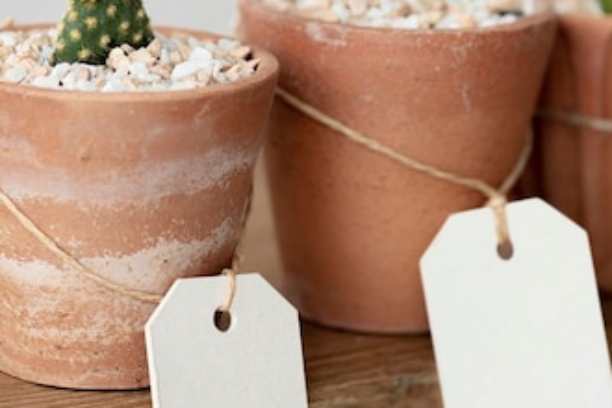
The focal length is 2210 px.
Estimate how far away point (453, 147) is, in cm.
60.1
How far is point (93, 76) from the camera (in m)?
0.550
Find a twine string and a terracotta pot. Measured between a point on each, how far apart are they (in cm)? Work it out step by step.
Twine string: at (429, 169), depth ≈ 59.9 cm
Terracotta pot: at (399, 110), depth ≈ 59.2 cm
Gap across the image ≈ 1.8 cm
Depth gap = 59.9 − 59.2 = 0.7 cm
Distance = √(gap across the image² + depth gap²) = √(1.8² + 0.7²) = 1.9 cm
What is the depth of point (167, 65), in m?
0.558
